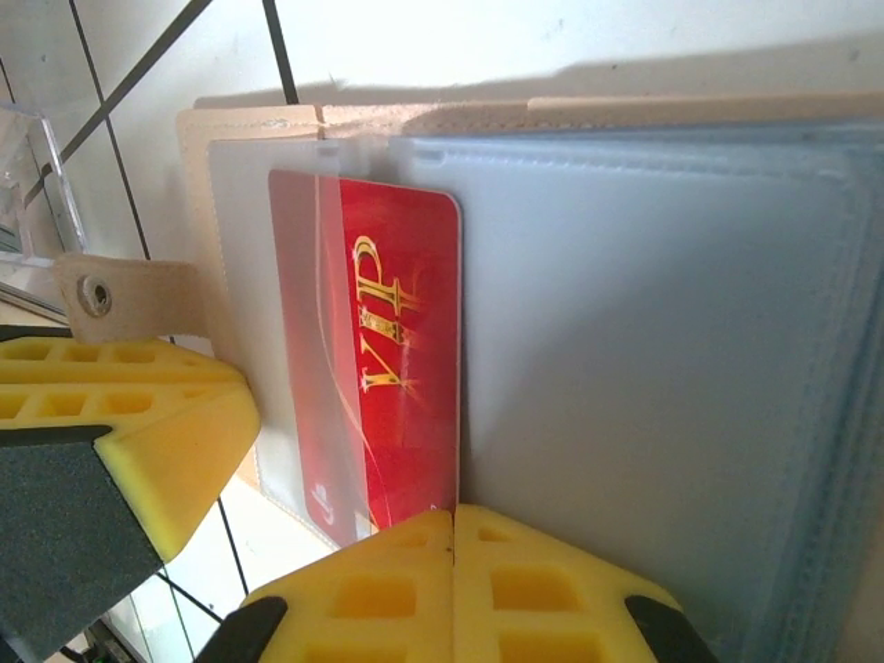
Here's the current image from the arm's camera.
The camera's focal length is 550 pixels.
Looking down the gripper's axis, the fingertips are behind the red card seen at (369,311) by 20 mm.
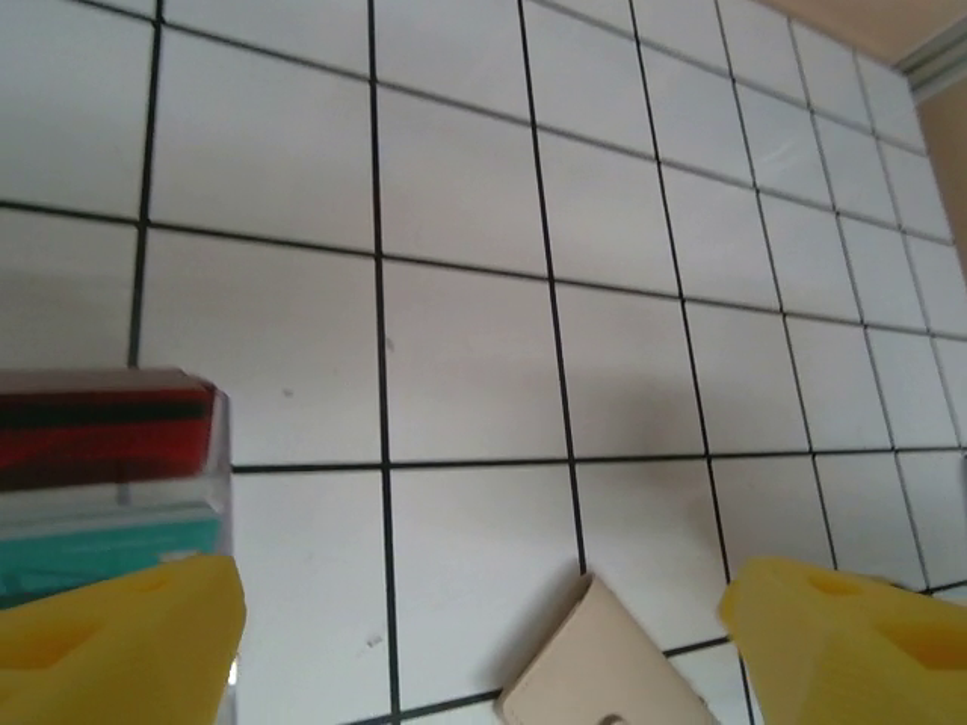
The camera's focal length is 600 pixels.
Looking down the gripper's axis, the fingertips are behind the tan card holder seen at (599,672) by 113 mm.
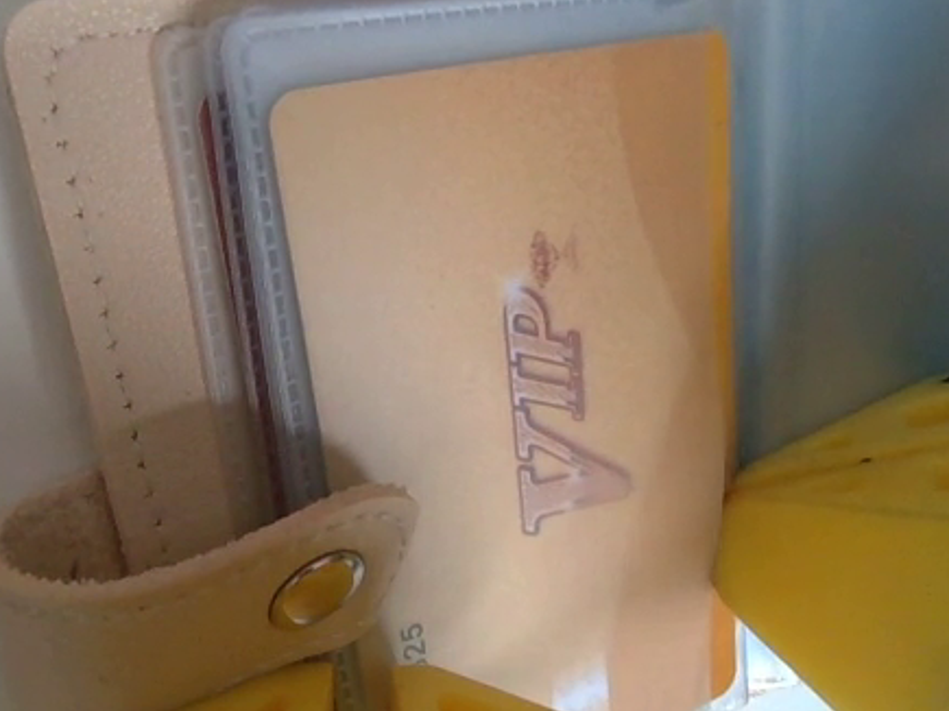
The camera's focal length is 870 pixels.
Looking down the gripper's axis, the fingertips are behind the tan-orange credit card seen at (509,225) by 16 mm.
